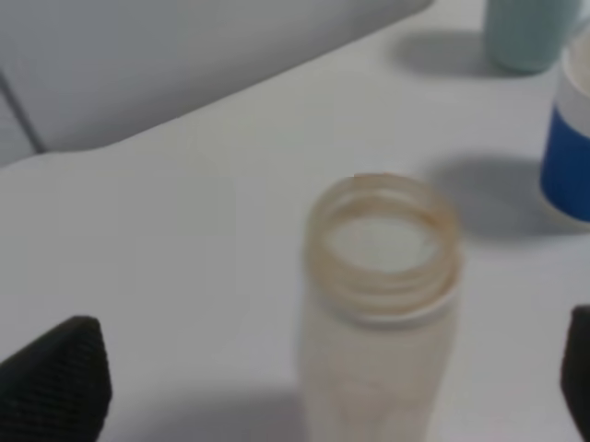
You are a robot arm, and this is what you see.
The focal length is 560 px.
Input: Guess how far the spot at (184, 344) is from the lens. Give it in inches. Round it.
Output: Around 11 in.
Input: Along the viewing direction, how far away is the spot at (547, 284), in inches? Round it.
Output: Close to 12 in.
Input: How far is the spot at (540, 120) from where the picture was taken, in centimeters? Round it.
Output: 41 cm, roughly.
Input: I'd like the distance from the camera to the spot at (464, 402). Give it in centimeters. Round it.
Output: The depth is 26 cm.
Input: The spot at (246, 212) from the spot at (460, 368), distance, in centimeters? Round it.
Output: Roughly 15 cm.
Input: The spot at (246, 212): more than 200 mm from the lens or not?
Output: yes
